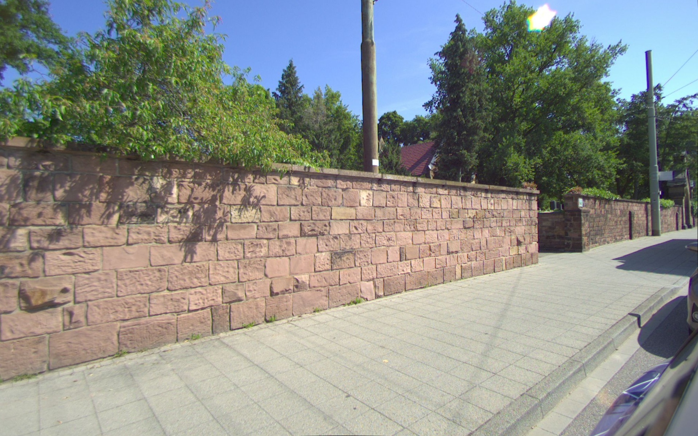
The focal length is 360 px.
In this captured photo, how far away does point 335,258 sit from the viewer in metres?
5.20

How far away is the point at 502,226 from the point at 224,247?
676 centimetres

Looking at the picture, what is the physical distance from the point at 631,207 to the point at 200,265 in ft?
69.8

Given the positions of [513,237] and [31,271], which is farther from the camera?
[513,237]

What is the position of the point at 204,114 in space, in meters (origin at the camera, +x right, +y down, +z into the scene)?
(-1.64, -1.12, 4.24)

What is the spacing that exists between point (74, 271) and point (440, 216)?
5.64 m

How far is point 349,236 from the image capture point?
17.7 ft

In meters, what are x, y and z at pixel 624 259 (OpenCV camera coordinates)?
(8.38, 1.31, 10.79)

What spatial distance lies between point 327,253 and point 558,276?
5.44 m

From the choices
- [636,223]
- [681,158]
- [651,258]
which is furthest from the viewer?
[681,158]

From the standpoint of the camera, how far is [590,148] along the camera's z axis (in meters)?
28.7

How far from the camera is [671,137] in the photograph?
3644 cm

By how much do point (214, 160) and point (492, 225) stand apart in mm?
6448

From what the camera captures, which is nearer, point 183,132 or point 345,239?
point 183,132

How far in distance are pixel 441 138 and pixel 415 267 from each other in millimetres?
14311

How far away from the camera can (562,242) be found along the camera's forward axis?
45.7 feet

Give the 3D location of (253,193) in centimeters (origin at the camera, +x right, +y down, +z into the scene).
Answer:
(-111, -23, 439)

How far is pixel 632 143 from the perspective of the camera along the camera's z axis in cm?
3228

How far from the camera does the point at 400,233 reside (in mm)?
6152

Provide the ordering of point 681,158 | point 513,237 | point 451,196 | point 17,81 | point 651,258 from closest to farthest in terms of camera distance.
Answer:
point 17,81
point 451,196
point 513,237
point 651,258
point 681,158

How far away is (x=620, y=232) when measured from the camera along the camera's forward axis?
1662 cm

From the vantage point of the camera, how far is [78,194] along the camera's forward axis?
329 cm

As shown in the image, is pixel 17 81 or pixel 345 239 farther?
pixel 345 239
